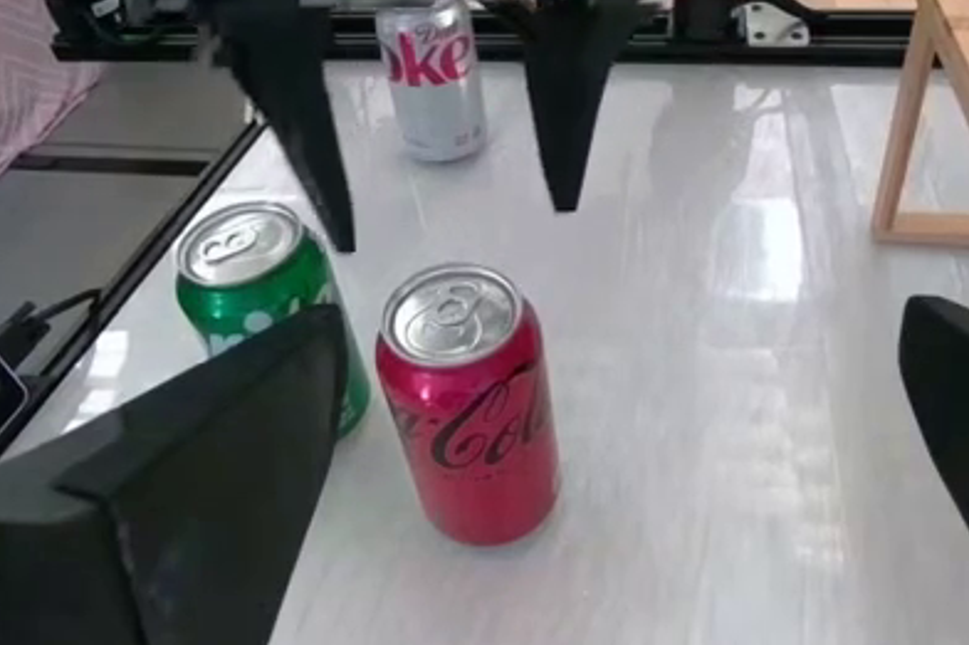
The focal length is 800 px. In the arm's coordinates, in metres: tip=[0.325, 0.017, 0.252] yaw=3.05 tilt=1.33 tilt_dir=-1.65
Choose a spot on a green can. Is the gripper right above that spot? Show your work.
Green can: at (253, 263)
Spot straight below the gripper: below the image
Gap right in the image ≈ -0.146 m
Gap up in the image ≈ 0.188 m
Image right, in the arm's axes = (cos(yaw), sin(yaw)) = (cos(3.05), sin(3.05)) = (-0.996, 0.091)
Image up, in the arm's axes = (-sin(yaw), cos(yaw)) = (-0.091, -0.996)
Move = gap right × image right + gap up × image up = -0.146 × (-0.996, 0.091) + 0.188 × (-0.091, -0.996) = (0.128, -0.201) m
Target = tip + move = (0.325, 0.017) + (0.128, -0.201) = (0.453, -0.184) m
Length of the move = √(0.128² + (-0.201)²) = 0.238 m
Lined up (within 0.02 m)? 0.238 ≥ 0.02, so no
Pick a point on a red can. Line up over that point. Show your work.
Red can: at (463, 374)
Spot straight below the gripper: below the image
Gap right in the image ≈ -0.052 m
Gap up in the image ≈ 0.127 m
Image right, in the arm's axes = (cos(yaw), sin(yaw)) = (cos(3.05), sin(3.05)) = (-0.996, 0.091)
Image up, in the arm's axes = (-sin(yaw), cos(yaw)) = (-0.091, -0.996)
Move = gap right × image right + gap up × image up = -0.052 × (-0.996, 0.091) + 0.127 × (-0.091, -0.996) = (0.040, -0.131) m
Target = tip + move = (0.325, 0.017) + (0.040, -0.131) = (0.365, -0.114) m
Length of the move = √(0.040² + (-0.131)²) = 0.137 m
Lined up already (within 0.02 m)? 0.137 ≥ 0.02, so no
